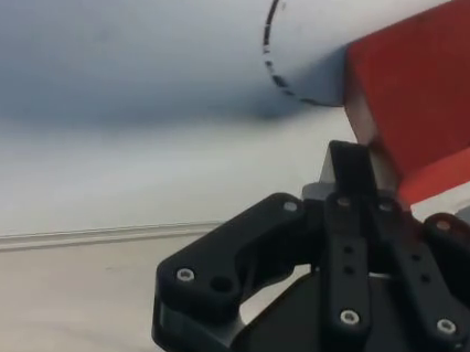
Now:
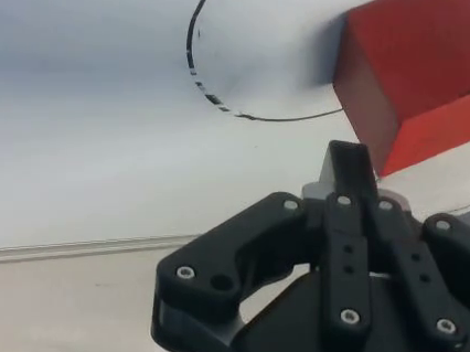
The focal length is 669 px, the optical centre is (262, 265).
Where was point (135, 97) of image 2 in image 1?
[185, 83]
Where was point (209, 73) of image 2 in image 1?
[270, 59]
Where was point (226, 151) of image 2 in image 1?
[268, 141]
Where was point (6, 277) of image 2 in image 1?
[12, 264]
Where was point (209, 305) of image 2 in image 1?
moved
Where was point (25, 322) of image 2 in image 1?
[25, 306]
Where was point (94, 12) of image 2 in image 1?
out of view
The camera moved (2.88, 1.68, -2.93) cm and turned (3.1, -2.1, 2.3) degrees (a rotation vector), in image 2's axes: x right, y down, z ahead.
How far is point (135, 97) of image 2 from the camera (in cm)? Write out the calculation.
Same point in image 1: (185, 83)
Lens distortion: small
With the camera's turn undone = (185, 83) rotated by (-3.1, 2.1, -2.3) degrees = (204, 125)
Parallax in x = 204 - 135 = 69 px
Pixels from centre = 204 - 262 = -58 px
Depth = (focal length × move right - pixels from centre × move ahead) / parallax = (669 × 2.88 - (-58) × (-2.93)) / 69 = (1926.72 - 169.94) / 69 = 1756.78 / 69 = 25.5 cm
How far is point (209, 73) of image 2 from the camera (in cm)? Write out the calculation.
Same point in image 1: (270, 59)
Lens distortion: small
With the camera's turn undone = (270, 59) rotated by (-3.1, 2.1, -2.3) degrees = (287, 97)
Parallax in x = 287 - 209 = 78 px
Pixels from centre = 287 - 262 = 25 px
Depth = (focal length × move right - pixels from centre × move ahead) / parallax = (669 × 2.88 - 25 × (-2.93)) / 78 = (1926.72 - (-73.25)) / 78 = 1999.97 / 78 = 25.6 cm
